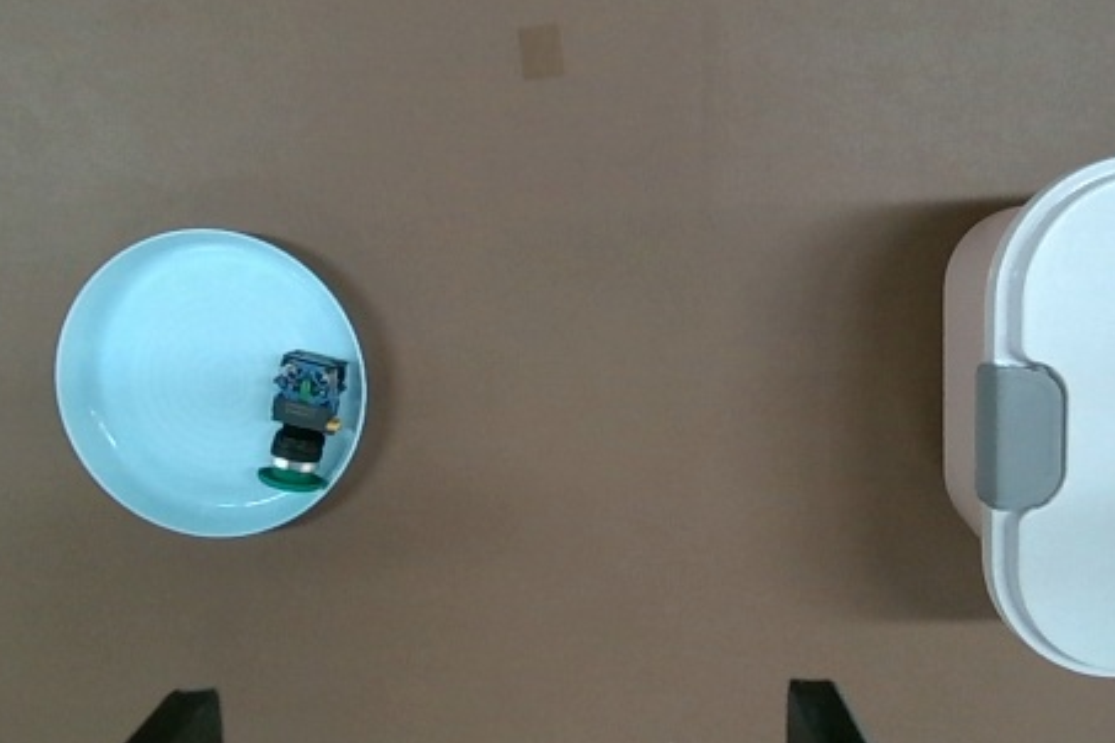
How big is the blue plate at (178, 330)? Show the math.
Real span ≈ 18.2 cm
Edges: (57, 382), (365, 382)
Span in pixels = 365 − 57 = 308 px
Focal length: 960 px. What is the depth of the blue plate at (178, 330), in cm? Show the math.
Distance from the camera = focal length × real span / span in pixels = 960 × 18.2 / 308 = 56.7 cm
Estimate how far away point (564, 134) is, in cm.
55.2
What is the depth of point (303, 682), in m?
0.603
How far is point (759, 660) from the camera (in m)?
0.594
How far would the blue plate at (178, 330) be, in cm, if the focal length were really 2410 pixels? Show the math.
Distance from the camera = focal length × real span / span in pixels = 2410 × 18.2 / 308 = 142.4 cm
